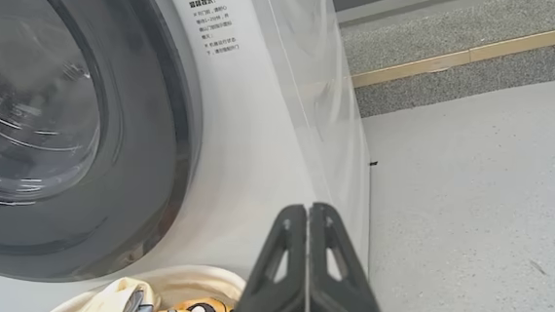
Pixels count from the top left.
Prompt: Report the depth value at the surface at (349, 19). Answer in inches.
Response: 59.4 in.

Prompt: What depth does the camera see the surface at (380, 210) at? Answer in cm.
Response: 93.5 cm.

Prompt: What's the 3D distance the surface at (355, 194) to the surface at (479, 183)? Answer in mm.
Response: 301 mm.

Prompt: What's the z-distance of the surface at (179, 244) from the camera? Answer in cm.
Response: 60.0 cm.

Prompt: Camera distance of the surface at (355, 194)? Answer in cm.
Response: 77.4 cm.

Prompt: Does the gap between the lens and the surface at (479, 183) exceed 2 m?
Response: No.

